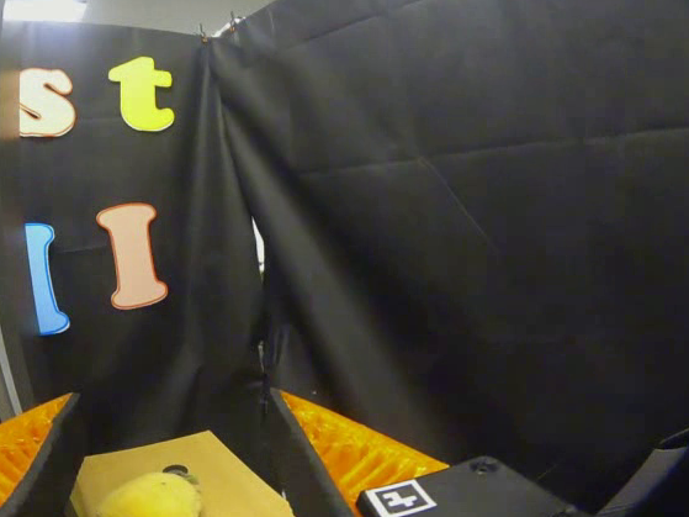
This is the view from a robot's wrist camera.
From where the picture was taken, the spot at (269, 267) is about 103.8 centimeters away.
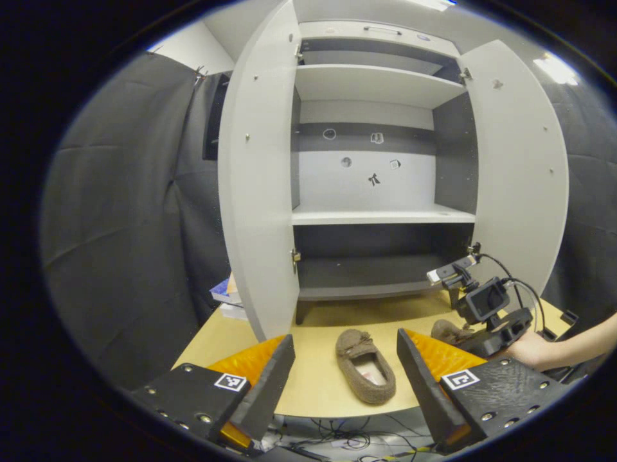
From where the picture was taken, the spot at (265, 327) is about 25.8 centimeters away.
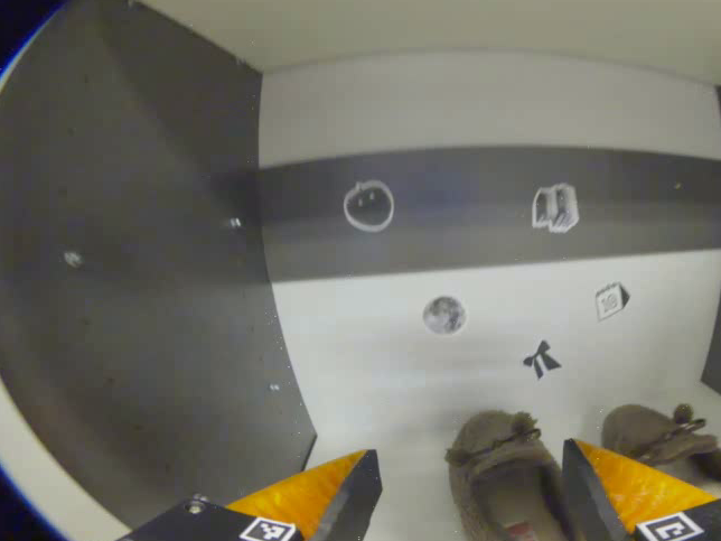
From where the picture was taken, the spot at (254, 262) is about 31.9 centimeters away.
